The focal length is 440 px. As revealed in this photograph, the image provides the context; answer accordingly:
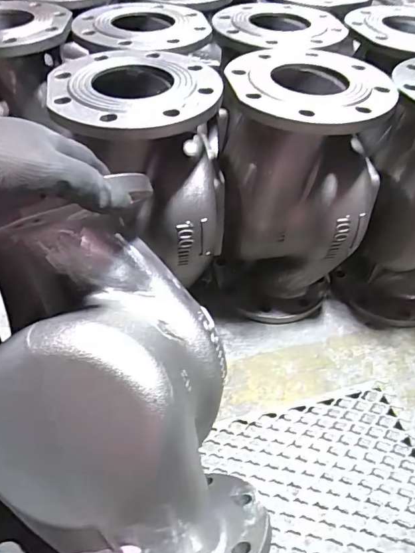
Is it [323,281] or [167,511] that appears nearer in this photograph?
[167,511]

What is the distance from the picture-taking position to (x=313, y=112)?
491 millimetres

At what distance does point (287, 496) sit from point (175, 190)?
16.35 inches

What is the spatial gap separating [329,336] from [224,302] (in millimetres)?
183

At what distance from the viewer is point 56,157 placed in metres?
0.28

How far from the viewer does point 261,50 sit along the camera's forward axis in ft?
1.99

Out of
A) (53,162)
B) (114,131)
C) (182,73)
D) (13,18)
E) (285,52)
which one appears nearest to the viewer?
(53,162)

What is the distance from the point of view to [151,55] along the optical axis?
58.7cm

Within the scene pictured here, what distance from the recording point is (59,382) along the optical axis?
1.071 ft

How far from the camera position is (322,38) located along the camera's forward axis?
0.65 meters

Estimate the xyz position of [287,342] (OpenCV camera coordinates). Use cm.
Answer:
(13.1, 10.8, 71.7)

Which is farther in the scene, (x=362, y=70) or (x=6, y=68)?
(x=6, y=68)

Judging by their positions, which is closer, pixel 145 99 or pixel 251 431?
pixel 145 99

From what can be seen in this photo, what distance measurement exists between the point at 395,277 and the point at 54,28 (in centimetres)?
68.1

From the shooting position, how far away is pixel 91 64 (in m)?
0.56

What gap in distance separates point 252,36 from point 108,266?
0.44 m

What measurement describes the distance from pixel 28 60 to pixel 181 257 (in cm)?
37.7

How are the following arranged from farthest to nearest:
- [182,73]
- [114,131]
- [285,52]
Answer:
[285,52], [182,73], [114,131]

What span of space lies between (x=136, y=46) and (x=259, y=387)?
0.53 metres

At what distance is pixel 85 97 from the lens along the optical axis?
0.51 metres

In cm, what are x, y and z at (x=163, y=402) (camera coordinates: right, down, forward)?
(-3.3, 9.5, 32.9)

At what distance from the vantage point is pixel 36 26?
657mm

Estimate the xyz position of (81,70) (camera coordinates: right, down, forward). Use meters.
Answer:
(-0.159, -0.259, 0.553)
